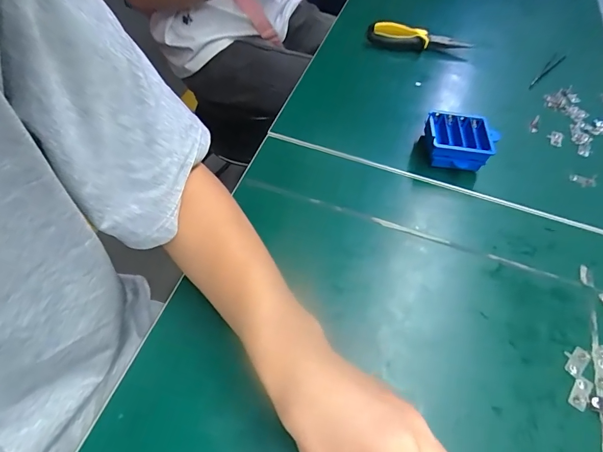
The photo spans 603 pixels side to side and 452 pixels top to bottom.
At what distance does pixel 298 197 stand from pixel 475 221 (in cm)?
19.0

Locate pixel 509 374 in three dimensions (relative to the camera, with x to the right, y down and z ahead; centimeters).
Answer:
(17.5, 12.5, 32.2)

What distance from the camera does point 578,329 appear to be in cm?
35.0

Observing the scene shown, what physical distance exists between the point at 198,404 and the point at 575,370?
1.034 feet

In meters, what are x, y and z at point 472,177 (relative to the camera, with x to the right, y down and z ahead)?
(0.203, -0.057, 0.457)

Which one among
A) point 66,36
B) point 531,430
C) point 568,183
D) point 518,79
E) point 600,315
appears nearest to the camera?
point 66,36

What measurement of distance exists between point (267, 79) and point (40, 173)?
2.064 feet

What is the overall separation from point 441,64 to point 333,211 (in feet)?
1.09

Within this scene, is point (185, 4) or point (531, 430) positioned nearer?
point (531, 430)

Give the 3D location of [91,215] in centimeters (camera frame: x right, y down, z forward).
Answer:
(-14.4, -0.7, 26.2)

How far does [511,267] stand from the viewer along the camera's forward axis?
0.38m

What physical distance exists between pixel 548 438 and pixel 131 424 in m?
0.32

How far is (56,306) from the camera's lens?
26.5 centimetres

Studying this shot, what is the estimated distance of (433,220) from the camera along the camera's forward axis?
0.41 meters

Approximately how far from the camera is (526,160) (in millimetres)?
480

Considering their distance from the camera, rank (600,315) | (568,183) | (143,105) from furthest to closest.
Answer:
1. (568,183)
2. (600,315)
3. (143,105)

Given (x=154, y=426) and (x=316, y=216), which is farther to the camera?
(x=316, y=216)

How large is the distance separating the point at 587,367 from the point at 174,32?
855 mm

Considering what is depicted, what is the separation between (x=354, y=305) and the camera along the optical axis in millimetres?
348

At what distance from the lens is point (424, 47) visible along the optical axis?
596mm

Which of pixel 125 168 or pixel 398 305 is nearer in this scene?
pixel 125 168

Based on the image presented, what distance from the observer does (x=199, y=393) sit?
0.29 metres

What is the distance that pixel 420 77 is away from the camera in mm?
549
